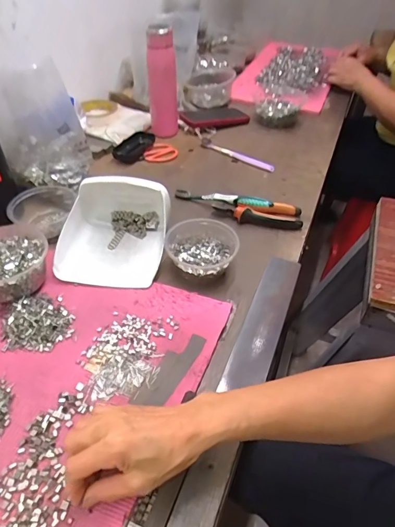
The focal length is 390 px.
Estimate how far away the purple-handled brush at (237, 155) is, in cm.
84.3
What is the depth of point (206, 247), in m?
0.555
